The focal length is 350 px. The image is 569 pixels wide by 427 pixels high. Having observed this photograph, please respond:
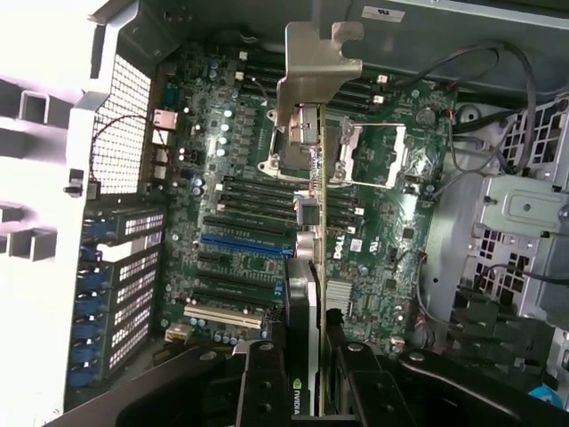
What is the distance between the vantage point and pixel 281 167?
376 mm

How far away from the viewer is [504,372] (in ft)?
1.013

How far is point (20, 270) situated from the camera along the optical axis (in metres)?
0.419

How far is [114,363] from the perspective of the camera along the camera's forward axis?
0.312m

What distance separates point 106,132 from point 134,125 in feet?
0.154

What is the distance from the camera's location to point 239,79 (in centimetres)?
36.0

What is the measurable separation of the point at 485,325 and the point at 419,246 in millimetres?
101

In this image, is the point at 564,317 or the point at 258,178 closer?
the point at 564,317

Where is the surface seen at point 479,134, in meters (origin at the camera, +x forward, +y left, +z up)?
(0.385, -0.218, 0.092)

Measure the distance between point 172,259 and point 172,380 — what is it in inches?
12.55

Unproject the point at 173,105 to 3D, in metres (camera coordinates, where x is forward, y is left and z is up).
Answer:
(0.371, 0.117, 0.120)

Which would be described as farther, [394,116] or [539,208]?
[394,116]

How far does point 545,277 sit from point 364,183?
0.589 ft

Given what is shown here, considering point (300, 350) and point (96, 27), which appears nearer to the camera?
point (300, 350)

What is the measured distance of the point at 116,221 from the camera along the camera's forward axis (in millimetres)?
280

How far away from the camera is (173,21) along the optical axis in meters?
0.298

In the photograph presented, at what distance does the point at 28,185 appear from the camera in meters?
0.405

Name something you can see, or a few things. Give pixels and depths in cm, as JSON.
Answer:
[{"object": "motherboard", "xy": [223, 160], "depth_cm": 37.9}, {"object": "processor socket", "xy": [372, 155], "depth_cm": 37.4}, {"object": "gpu", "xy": [308, 293], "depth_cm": 13.9}]
